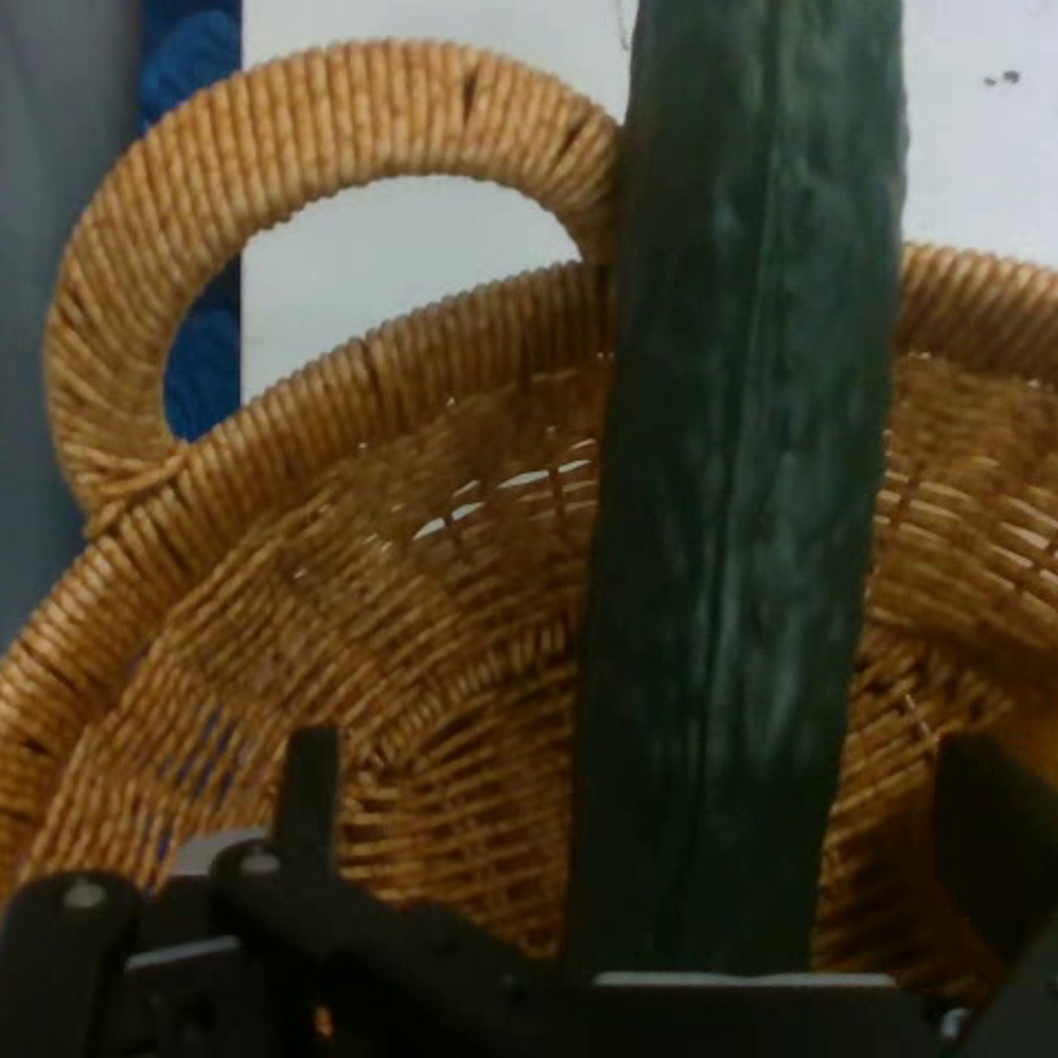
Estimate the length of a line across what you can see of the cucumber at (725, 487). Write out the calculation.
Real size: about 3.5 cm
Opposite edges: (603, 477), (873, 500)
Apparent size = sqrt((873 - 603)^2 + (500 - 477)^2) = 271 px
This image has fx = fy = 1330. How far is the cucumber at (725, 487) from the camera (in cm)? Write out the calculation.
Distance = focal length * real size / apparent size = 1330 * 3.5 / 271 = 17.2 cm
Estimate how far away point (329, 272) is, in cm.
35.0
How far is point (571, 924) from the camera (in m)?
0.19
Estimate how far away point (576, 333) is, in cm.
22.5
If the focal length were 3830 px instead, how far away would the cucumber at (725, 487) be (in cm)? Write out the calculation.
Distance = focal length * real size / apparent size = 3830 * 3.5 / 271 = 49.5 cm
